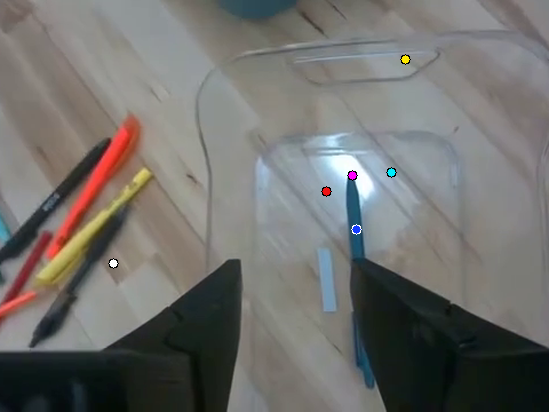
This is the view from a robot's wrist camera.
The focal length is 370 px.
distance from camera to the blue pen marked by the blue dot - 27.0cm
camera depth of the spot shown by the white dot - 29.5cm
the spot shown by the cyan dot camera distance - 27.4cm
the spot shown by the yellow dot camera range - 28.3cm
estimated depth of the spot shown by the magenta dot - 27.8cm
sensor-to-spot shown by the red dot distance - 27.9cm
